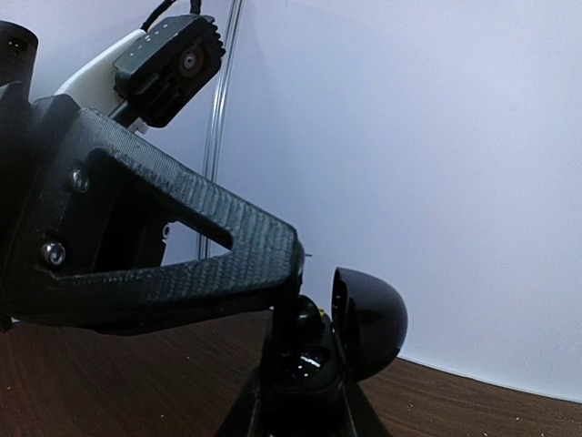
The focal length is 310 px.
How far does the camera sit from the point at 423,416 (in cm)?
38.8

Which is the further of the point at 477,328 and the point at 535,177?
the point at 477,328

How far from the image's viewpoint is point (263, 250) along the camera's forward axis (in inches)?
2.80

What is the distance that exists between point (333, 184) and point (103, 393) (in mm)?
595

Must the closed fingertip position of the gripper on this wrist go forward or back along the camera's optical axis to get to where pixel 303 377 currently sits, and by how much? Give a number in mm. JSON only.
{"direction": "back", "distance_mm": 22}

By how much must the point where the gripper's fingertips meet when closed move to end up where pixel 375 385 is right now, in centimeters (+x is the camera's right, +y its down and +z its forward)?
(13.8, 24.0, 38.0)

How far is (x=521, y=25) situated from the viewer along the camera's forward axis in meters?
0.420

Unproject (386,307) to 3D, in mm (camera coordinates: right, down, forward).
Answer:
(23, 23, 73)

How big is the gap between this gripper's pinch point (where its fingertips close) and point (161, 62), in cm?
13.2

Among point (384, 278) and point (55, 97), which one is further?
point (384, 278)

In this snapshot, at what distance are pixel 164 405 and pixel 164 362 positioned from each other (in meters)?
0.109

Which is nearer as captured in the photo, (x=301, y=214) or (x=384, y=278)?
(x=384, y=278)

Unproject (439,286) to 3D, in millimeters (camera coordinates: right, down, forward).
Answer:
(284, 137, 553)

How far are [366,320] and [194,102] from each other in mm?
847

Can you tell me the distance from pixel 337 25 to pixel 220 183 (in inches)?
21.11

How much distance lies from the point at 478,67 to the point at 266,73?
0.530 meters

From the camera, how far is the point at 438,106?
542 millimetres

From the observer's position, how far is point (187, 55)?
0.389 feet

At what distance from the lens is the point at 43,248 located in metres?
0.062

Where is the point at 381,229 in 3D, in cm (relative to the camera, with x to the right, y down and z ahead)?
(17.7, 2.7, 61.8)

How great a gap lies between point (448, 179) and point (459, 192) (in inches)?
1.28

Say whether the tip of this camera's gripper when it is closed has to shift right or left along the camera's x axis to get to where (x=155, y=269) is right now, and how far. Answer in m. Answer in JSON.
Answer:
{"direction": "left", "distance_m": 0.034}

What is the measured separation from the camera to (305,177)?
0.715 meters

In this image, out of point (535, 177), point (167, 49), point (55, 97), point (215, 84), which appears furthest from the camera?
point (215, 84)

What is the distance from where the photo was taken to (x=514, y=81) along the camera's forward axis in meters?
0.453

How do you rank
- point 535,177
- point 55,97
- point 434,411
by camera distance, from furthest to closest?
point 535,177, point 434,411, point 55,97

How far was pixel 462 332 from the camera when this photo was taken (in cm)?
52.2
